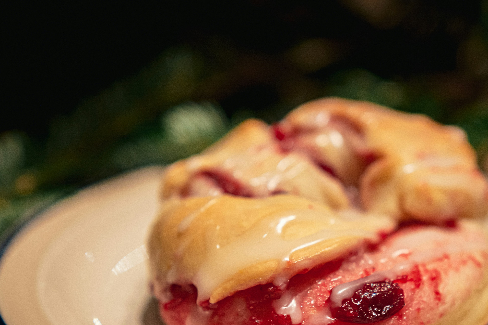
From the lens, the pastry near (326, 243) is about 20.3 cm away.
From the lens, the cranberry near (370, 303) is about 19.9 cm away.
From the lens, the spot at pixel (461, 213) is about 24.2 cm away.
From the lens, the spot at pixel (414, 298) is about 20.4 cm away.
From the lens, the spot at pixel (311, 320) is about 19.9 cm away.
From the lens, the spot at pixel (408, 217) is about 23.7 cm away.
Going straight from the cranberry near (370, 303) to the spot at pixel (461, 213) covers 5.9 cm.
